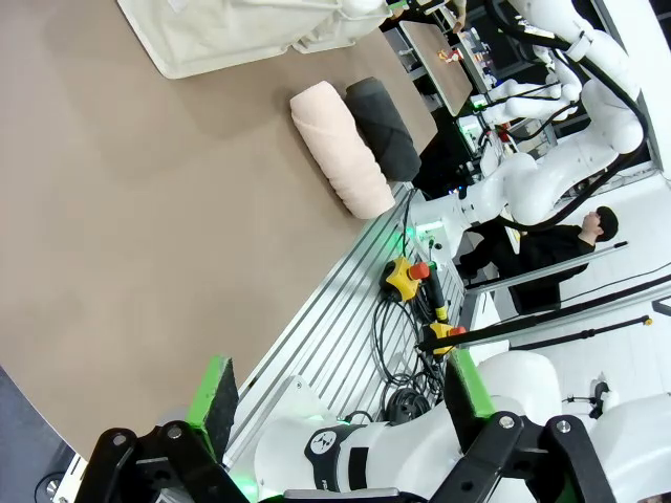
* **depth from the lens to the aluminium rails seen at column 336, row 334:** 704 millimetres
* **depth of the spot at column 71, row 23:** 284 millimetres
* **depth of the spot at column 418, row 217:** 1088 millimetres
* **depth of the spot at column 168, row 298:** 322 millimetres
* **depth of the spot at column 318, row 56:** 665 millimetres
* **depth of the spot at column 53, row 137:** 262 millimetres
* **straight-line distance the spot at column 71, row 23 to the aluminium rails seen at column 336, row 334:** 647 millimetres
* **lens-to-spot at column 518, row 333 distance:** 715 millimetres
